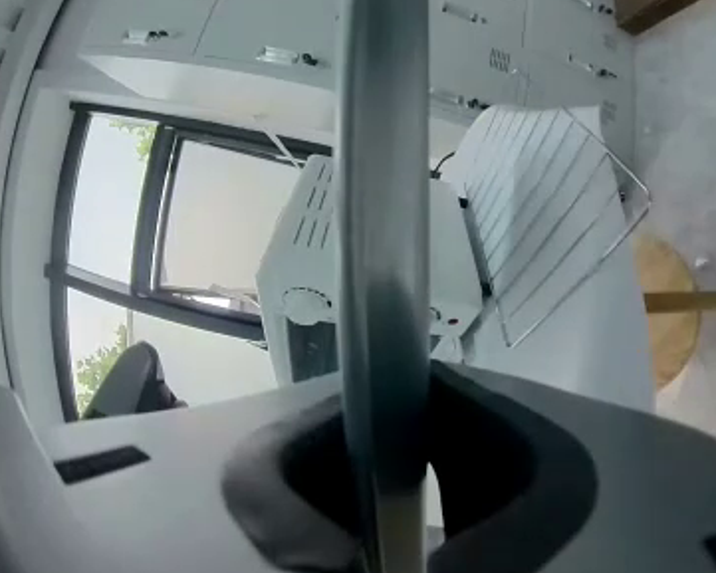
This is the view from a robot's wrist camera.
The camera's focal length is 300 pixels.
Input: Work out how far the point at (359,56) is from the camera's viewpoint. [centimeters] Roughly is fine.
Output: 5 cm
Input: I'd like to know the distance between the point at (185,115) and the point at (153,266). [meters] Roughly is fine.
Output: 0.75 m
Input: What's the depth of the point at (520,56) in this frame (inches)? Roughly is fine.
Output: 24 in
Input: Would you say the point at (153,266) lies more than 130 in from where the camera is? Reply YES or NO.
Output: NO
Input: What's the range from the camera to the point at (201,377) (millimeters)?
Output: 1601 mm
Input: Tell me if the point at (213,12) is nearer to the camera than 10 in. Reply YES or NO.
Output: NO
